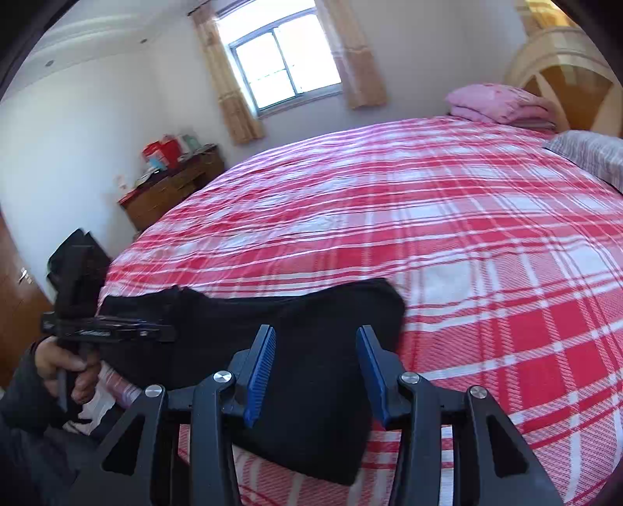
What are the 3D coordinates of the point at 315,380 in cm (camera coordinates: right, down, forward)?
(0.1, 7.8, 15.3)

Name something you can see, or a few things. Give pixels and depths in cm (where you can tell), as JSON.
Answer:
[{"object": "wooden dresser", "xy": [171, 190], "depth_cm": 189.6}, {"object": "folded pink blanket", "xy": [502, 102]}]

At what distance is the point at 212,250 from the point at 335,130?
213.9 cm

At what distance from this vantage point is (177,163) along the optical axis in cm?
218.3

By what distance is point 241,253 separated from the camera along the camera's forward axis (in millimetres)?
379

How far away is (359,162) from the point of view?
59.0cm

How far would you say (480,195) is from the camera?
29.5cm

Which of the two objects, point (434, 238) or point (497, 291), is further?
point (434, 238)

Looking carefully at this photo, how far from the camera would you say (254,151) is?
2.419 m

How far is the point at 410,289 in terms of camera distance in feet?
0.654

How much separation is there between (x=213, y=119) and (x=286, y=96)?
89.6cm

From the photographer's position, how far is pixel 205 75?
5.995 ft

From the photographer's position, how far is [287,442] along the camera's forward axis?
12.1 centimetres

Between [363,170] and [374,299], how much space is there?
0.438 metres

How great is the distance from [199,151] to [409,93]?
7.447 ft

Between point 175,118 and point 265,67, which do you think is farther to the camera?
point 175,118

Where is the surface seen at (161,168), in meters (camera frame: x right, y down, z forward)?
(-1.620, -1.059, 2.009)

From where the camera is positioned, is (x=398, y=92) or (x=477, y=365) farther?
(x=398, y=92)
